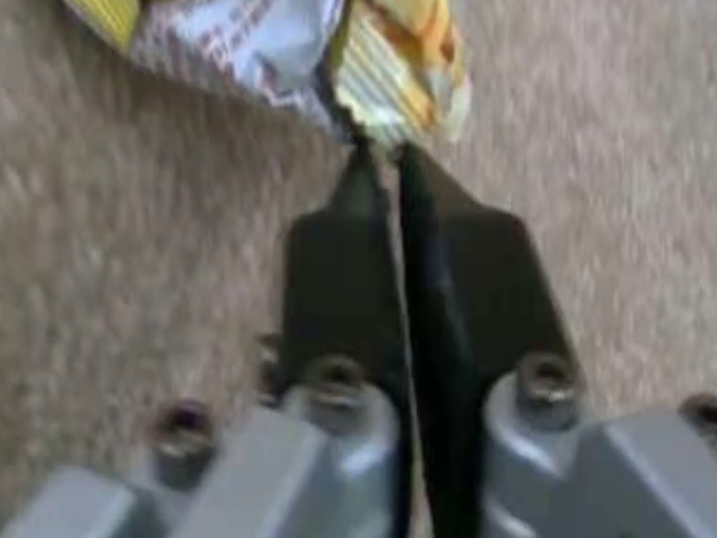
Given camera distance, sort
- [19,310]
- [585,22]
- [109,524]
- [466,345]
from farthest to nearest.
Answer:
1. [585,22]
2. [19,310]
3. [466,345]
4. [109,524]

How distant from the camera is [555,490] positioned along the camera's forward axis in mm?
90

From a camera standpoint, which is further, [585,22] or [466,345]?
[585,22]

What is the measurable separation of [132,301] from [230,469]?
0.278 ft

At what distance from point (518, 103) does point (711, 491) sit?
0.200 meters

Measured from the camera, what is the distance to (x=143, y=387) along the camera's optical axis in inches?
6.03

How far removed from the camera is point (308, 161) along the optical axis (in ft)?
0.629

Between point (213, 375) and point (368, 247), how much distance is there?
60 millimetres

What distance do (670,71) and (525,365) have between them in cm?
31.5

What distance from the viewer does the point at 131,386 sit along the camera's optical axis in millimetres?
151

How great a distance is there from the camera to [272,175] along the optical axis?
0.605 feet

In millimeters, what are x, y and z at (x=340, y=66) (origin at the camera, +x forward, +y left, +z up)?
(141, 4, 28)

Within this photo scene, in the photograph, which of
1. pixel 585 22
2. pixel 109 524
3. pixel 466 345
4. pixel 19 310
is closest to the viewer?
pixel 109 524

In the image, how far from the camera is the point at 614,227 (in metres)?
0.293

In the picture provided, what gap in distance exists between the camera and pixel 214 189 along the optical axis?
17.3cm

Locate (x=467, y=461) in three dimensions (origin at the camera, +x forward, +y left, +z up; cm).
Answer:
(10.1, -1.4, -1.9)

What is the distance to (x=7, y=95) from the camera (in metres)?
0.145

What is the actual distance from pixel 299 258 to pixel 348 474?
0.033 metres

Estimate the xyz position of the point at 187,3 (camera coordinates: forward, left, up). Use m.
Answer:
(0.144, 0.033, 0.039)

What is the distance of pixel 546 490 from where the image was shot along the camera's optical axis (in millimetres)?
90

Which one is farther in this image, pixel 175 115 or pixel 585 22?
pixel 585 22

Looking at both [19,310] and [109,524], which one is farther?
[19,310]
